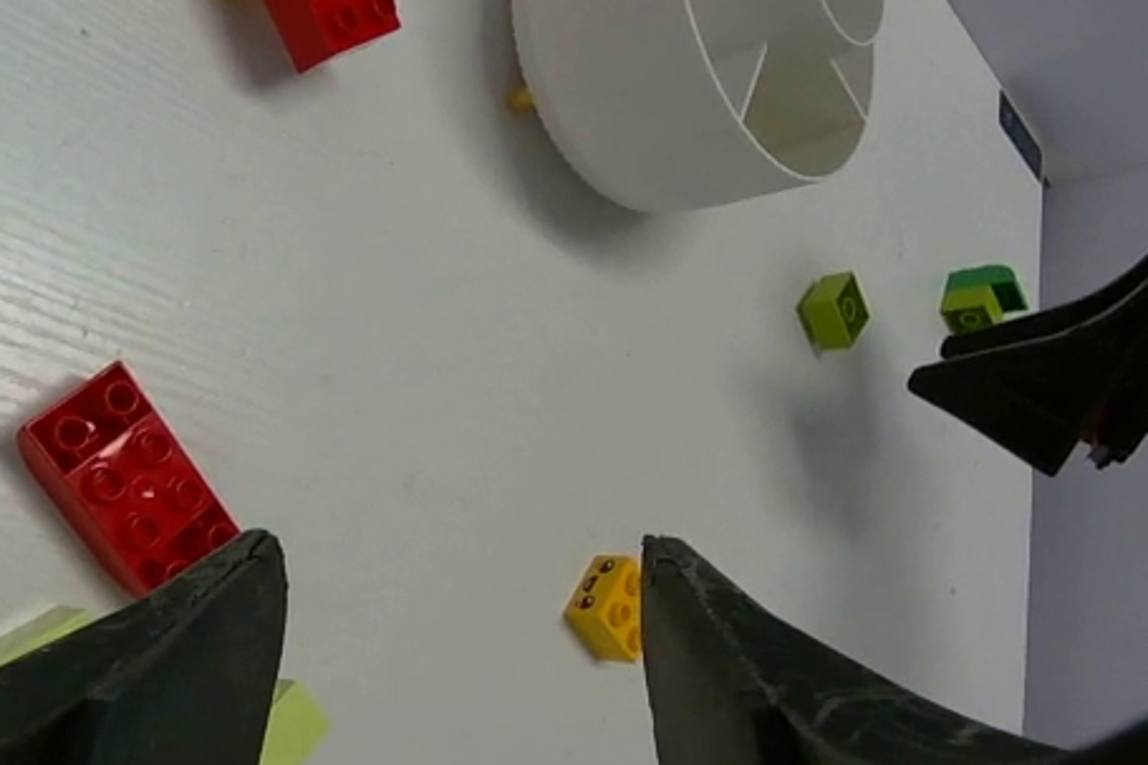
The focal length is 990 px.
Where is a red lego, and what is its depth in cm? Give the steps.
Location: (114, 468)
Edge pixels: (69, 522), (177, 447)
Apparent size = √((177 - 69)² + (522 - 447)²) = 131 px
Physical size ≈ 3.4 cm
Distance = focal length · physical size / apparent size = 990 · 3.4 / 131 = 25.7 cm
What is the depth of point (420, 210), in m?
0.362
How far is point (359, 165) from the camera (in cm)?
34.5
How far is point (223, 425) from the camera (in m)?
0.303
